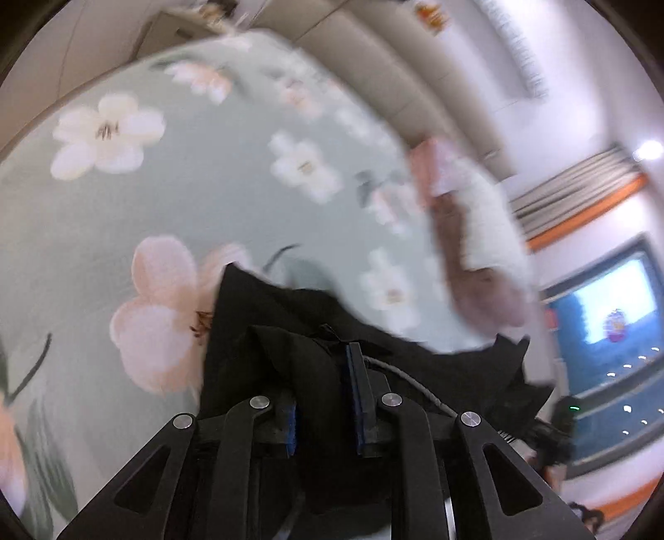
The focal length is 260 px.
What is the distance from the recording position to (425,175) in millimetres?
1168

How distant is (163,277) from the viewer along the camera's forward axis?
26.6cm

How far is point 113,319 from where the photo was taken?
8.10 inches

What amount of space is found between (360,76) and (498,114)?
1061 mm

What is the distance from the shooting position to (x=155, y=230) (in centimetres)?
27.4

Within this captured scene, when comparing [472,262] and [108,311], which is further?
[472,262]

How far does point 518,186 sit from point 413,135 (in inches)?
48.16

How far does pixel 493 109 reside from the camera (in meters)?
1.212

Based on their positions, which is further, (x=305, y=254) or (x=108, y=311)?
(x=305, y=254)

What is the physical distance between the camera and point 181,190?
1.047ft

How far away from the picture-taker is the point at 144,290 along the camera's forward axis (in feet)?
0.800

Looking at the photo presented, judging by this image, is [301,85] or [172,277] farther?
[301,85]

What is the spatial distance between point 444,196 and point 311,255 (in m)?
0.936

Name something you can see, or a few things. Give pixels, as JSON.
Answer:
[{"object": "black garment", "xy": [291, 316]}, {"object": "grey drawstring", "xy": [415, 382]}]

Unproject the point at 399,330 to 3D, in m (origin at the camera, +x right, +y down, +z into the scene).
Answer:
(0.165, 0.110, 0.575)

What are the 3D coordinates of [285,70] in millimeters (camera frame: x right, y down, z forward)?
(-168, -829, 743)

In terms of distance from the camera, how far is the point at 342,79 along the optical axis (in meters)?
1.050
